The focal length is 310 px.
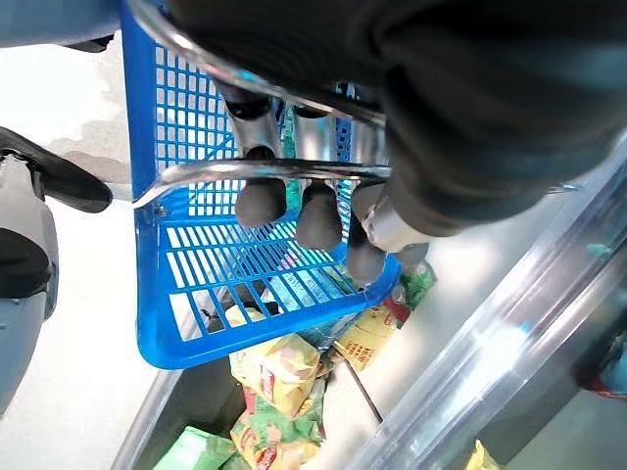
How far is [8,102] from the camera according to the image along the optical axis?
0.532 metres

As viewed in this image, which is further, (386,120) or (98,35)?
(98,35)

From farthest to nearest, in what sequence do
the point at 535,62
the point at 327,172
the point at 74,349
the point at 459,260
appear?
the point at 74,349 → the point at 459,260 → the point at 327,172 → the point at 535,62

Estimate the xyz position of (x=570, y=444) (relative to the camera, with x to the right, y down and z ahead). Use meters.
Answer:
(0.302, 0.231, 0.369)

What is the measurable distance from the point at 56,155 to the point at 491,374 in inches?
29.15

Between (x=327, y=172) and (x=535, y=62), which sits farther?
(x=327, y=172)

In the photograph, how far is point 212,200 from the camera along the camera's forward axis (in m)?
0.399

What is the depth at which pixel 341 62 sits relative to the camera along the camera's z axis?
0.212 feet

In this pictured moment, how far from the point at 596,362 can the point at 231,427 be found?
2.770ft

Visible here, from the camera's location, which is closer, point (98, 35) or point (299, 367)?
point (98, 35)

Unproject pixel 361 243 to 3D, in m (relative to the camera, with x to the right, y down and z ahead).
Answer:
(0.017, -0.004, 0.127)

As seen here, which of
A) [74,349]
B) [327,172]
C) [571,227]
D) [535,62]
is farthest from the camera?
[74,349]

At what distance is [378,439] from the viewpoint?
27.5 cm

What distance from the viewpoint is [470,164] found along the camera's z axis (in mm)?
59

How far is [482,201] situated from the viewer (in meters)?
0.068

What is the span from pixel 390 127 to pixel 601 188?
212mm

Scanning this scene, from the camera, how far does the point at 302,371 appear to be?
55.6cm

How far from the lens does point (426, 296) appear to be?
562mm

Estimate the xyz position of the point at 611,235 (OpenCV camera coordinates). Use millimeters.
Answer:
(185, -11, 196)

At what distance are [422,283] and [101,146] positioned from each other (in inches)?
25.98

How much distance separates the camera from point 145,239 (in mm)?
226

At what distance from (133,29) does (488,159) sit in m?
0.219

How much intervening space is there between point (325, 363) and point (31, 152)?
67.3cm
